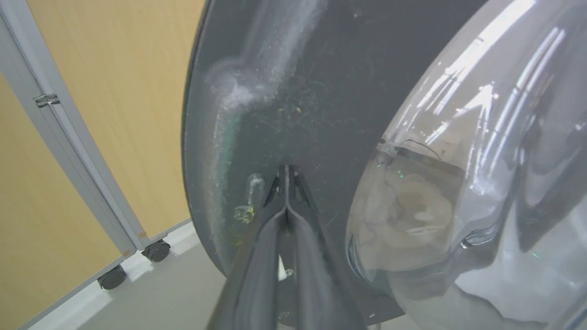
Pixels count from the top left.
1. Is the distance from the camera to the yellow partition located at column 114, row 91 smaller than the distance from the camera to the spot at pixel column 180, row 306?
Yes.
2. Depth difference? the spot at pixel column 154, row 307 vs. the spot at pixel column 113, row 74. (Unit: cm)
Roughly 16.1cm.
3. the spot at pixel column 138, row 147 further than 21cm from cam
Yes.
